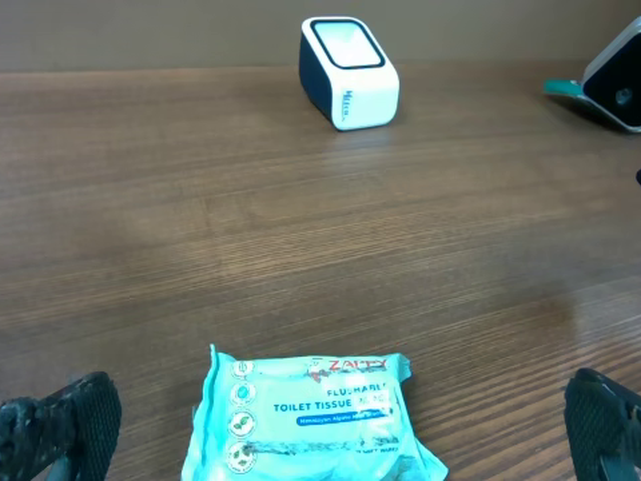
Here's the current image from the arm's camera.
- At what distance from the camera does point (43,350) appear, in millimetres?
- Approx. 266 mm.
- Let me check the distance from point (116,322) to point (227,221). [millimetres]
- Approx. 120 mm.
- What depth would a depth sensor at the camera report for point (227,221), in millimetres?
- Approx. 368 mm.
